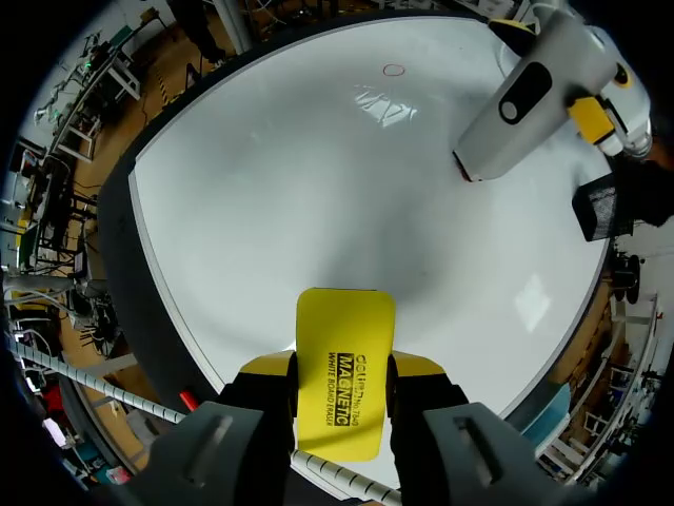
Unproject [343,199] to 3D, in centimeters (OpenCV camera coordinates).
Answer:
(0.1, -5.1, 18.8)

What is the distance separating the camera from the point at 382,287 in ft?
0.59

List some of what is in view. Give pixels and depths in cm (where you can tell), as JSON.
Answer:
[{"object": "red circle", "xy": [392, 71], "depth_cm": 20.4}, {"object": "yellow eraser", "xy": [344, 369], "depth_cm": 9.3}, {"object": "probe", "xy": [537, 95]}]

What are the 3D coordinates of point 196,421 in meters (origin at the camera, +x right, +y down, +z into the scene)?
(-0.045, 0.050, 0.042)

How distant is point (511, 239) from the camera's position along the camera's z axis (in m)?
0.18

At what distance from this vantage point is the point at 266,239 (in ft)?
0.61

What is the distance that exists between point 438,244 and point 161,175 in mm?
329

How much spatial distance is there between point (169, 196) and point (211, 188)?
6.7cm

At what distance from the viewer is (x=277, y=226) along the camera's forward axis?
18.8 centimetres

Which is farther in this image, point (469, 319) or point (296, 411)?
point (469, 319)

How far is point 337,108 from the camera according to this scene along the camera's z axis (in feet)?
0.65

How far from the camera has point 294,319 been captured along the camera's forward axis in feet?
0.59

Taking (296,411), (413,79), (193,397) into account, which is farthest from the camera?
(413,79)

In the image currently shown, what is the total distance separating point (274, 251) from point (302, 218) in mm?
37

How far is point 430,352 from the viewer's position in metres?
0.17

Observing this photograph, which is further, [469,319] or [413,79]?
[413,79]

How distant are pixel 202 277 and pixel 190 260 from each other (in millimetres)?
25

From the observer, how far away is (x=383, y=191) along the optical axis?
188 mm
